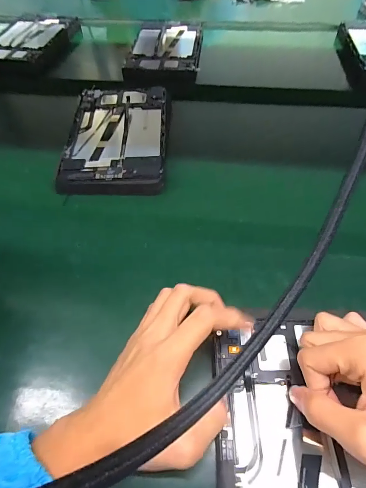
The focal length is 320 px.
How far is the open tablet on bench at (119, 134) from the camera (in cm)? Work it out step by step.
Opposite edges: (59, 160), (165, 159)
True size ≈ 17.3 cm
Apparent size = √((165 - 59)² + (160 - 159)²) = 106 px
Depth = focal length · true size / apparent size = 320 · 17.3 / 106 = 52.2 cm
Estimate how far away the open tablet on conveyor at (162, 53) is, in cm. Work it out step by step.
Opposite edges: (124, 60), (199, 60)
True size ≈ 16.8 cm
Apparent size = 199 - 124 = 75 px
Depth = focal length · true size / apparent size = 320 · 16.8 / 75 = 71.7 cm
